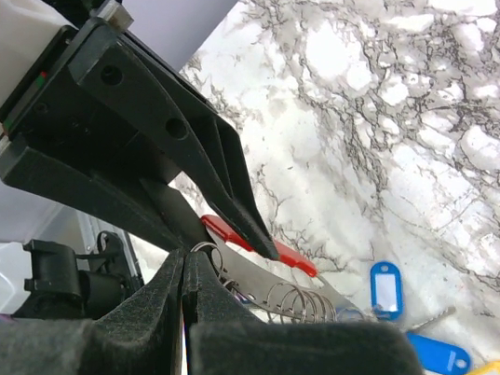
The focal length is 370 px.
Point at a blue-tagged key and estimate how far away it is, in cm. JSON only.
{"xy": [385, 275], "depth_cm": 29.6}
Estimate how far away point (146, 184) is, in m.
0.190
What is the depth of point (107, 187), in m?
0.159
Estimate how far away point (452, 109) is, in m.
0.298
